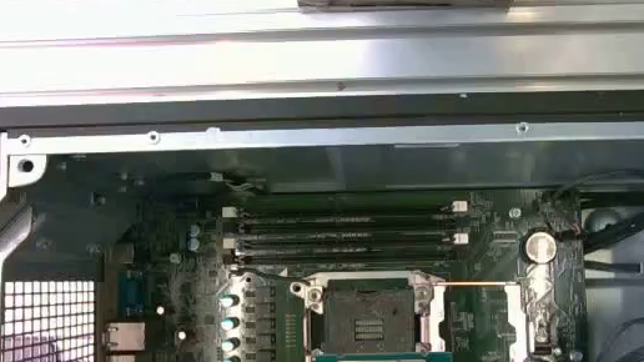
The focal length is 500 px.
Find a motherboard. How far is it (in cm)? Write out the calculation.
Location: (246, 282)
Endpoints: (146, 335), (584, 335)
Size in pixels = 584 - 146 = 438 px
Actual size ~ 28.2 cm
Distance from the camera = focal length * actual size / size in pixels = 500 * 28.2 / 438 = 32.2 cm
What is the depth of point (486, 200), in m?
0.33
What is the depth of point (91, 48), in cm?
36.2
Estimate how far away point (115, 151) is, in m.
0.19
